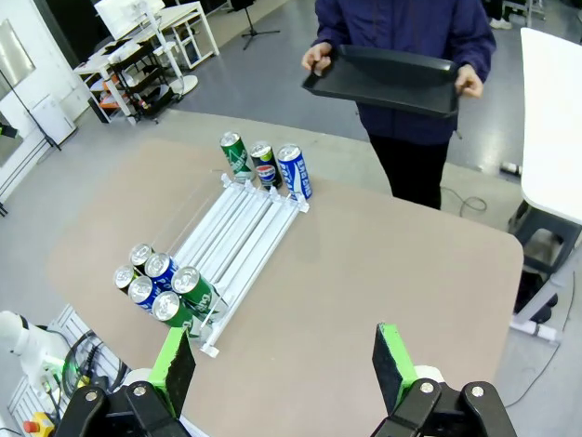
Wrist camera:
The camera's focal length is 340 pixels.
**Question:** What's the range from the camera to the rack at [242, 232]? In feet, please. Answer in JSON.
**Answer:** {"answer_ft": 2.6}

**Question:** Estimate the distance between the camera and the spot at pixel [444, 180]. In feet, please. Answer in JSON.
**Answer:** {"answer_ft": 5.7}

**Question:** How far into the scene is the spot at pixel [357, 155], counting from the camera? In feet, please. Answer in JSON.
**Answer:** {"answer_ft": 6.5}

